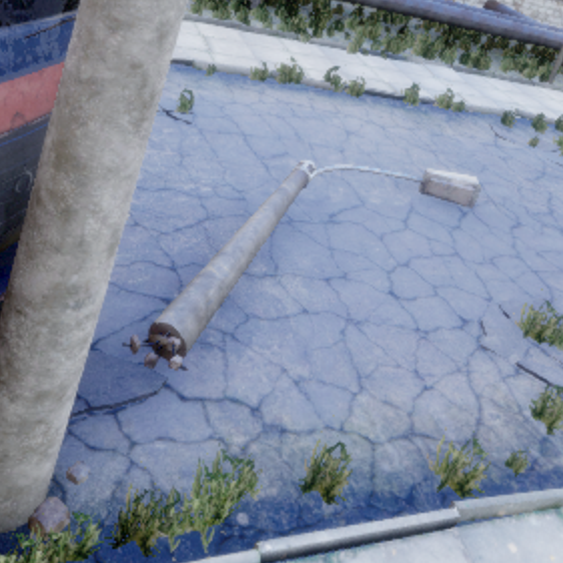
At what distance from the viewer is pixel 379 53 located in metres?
15.4

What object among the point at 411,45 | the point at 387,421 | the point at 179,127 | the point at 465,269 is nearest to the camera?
the point at 387,421

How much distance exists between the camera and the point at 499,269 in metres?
8.16

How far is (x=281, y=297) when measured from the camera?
665cm

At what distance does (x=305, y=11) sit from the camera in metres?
17.6

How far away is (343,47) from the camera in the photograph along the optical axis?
15.0 metres

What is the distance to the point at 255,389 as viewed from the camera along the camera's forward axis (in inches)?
221

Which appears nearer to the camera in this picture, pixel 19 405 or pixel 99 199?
pixel 99 199

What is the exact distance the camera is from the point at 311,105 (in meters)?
11.3

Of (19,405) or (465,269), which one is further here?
(465,269)

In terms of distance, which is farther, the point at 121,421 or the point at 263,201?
the point at 263,201

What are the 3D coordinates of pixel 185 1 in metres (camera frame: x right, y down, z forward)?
(-0.42, -1.22, 2.67)

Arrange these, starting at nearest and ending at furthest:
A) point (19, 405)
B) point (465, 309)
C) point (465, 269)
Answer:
point (19, 405) → point (465, 309) → point (465, 269)

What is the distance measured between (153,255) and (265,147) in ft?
11.0

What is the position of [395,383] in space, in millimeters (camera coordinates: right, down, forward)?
(1061, 871, 6045)

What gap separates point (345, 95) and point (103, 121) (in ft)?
33.1

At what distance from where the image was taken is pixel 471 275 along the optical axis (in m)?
7.87

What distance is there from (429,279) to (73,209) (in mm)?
5247

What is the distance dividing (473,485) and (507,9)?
20.9 metres

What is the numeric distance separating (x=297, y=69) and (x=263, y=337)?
8.34 meters

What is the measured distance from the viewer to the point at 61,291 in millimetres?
3345

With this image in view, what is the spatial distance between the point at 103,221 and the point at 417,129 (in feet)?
31.4

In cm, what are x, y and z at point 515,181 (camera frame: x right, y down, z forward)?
(414, -176, 1080)
